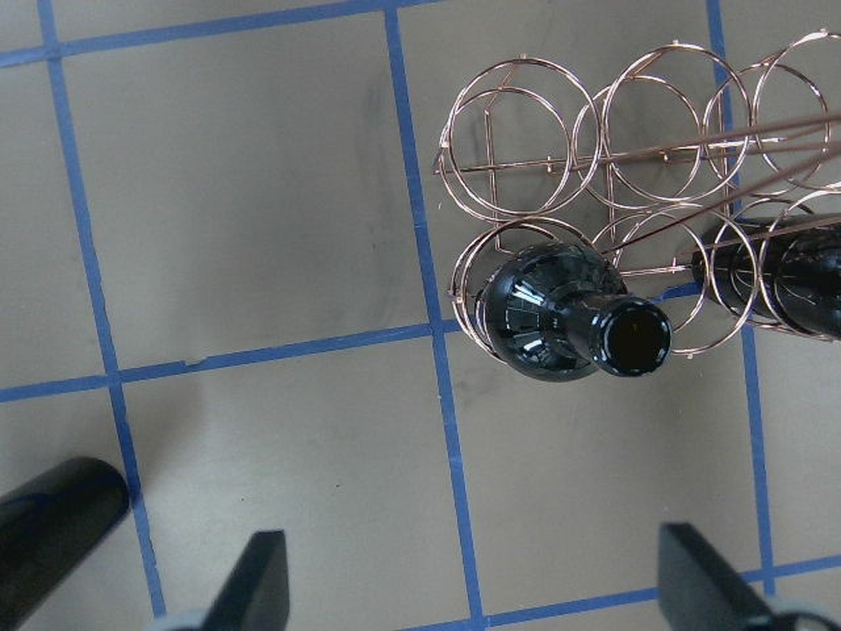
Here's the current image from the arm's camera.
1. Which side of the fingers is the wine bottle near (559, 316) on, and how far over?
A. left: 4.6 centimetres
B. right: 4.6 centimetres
B
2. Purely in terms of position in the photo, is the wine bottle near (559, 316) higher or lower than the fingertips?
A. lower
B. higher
B
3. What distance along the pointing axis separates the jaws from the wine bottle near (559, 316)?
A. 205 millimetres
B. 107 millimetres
B
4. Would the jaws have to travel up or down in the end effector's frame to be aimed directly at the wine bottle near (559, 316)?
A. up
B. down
A
